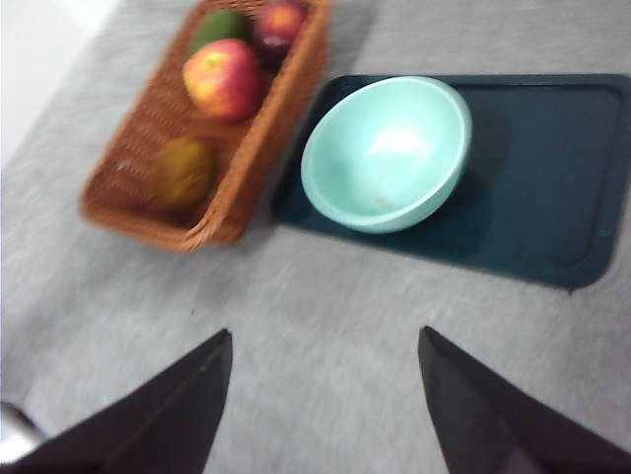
Query: Suppose I mirror this picture across its vertical axis. Would the golden oval fruit at pixel 184,171 then appear on the left or right?
Result: Right
Query: If a detector's box slid from the dark purple fruit at pixel 281,22 onto the golden oval fruit at pixel 184,171 by mistake, did it slide right or left?
Result: Left
